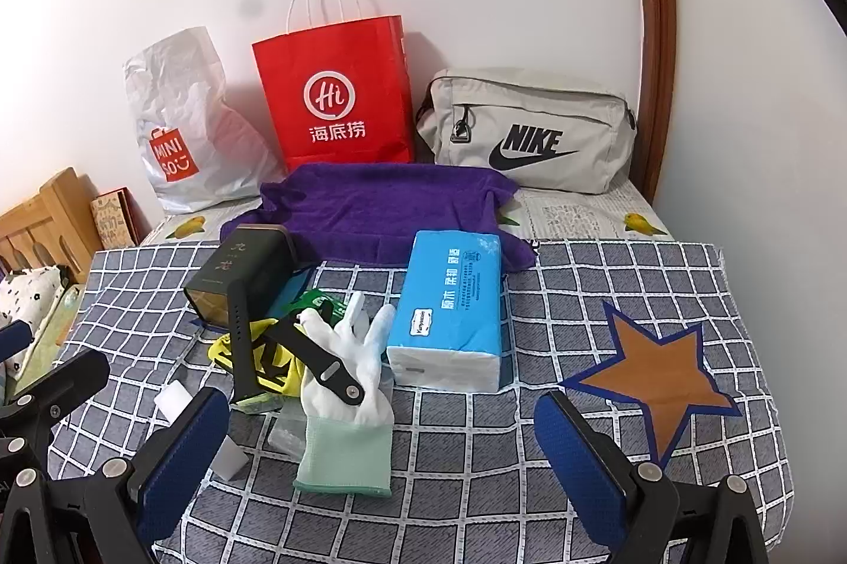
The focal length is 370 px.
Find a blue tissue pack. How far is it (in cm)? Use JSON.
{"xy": [451, 311], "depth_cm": 28.8}
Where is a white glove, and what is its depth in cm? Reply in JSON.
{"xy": [347, 358], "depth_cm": 28.7}
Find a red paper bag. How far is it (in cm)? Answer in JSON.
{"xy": [335, 98], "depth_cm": 52.6}
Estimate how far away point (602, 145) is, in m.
0.471
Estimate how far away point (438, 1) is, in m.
0.496
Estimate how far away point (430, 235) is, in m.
0.372
